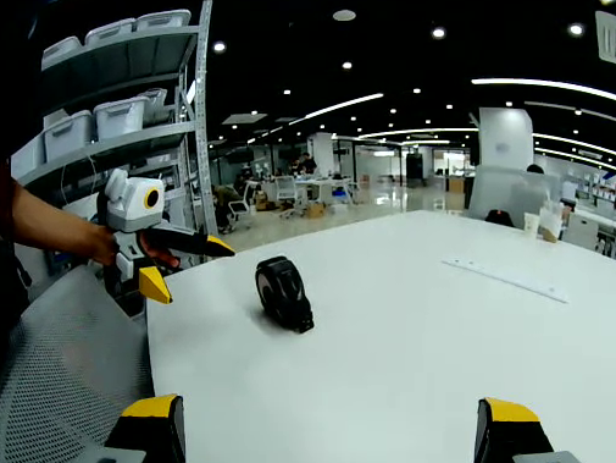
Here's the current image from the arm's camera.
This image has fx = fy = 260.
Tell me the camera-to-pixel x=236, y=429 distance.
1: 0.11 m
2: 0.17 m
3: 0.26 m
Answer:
2
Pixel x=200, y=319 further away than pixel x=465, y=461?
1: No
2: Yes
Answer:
2
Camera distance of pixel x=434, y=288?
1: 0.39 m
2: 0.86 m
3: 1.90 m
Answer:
1
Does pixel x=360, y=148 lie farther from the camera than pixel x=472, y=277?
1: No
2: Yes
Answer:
2
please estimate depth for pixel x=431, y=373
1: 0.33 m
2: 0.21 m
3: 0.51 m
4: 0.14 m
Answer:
2
